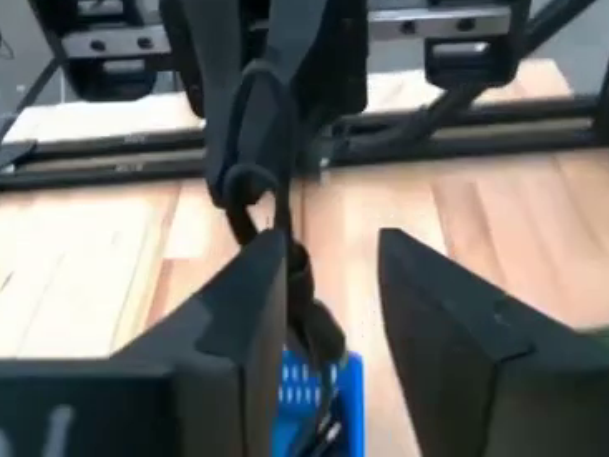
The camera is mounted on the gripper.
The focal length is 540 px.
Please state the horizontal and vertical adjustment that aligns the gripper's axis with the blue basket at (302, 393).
right by 0.1 cm, down by 24.3 cm
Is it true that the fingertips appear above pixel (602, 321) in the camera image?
yes
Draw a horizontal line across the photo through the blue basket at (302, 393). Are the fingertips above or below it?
above
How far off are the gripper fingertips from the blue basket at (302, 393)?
roughly 32.9 cm
